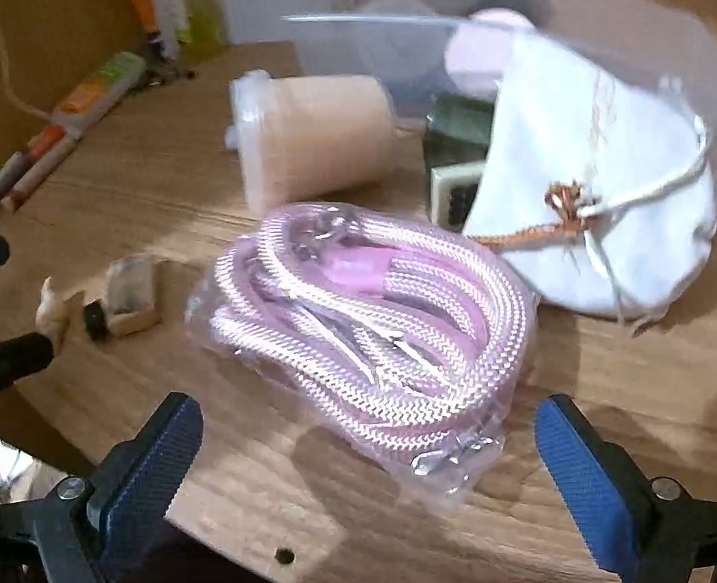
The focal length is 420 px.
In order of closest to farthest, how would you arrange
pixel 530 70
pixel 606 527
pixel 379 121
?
pixel 606 527 → pixel 530 70 → pixel 379 121

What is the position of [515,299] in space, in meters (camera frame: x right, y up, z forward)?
(0.050, -0.003, 0.129)

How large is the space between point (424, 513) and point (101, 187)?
0.28 meters

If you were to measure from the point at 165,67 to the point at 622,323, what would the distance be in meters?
0.44

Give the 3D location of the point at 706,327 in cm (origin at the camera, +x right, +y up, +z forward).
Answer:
(15.1, -1.6, 13.7)

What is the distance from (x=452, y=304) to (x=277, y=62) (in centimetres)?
29.9

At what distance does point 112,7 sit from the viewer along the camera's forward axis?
319 mm

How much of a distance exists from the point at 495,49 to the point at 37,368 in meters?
0.25

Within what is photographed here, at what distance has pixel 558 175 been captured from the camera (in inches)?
5.38

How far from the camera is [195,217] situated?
21.3cm

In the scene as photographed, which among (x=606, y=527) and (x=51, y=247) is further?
(x=51, y=247)

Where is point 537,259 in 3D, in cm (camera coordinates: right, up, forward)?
(6.5, 1.1, 14.4)

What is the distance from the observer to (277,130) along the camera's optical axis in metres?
0.16

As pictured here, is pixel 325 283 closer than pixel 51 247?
Yes

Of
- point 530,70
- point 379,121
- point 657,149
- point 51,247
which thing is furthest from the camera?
point 51,247

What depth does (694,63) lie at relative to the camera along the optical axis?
18.9 centimetres

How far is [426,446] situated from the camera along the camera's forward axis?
0.12 metres

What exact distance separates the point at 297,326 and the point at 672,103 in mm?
154

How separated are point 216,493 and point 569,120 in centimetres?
18.3

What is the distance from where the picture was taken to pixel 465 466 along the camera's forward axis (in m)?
0.12

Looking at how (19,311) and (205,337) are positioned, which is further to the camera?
(19,311)

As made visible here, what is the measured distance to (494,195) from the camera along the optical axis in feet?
0.51

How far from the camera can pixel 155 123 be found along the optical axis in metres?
0.29
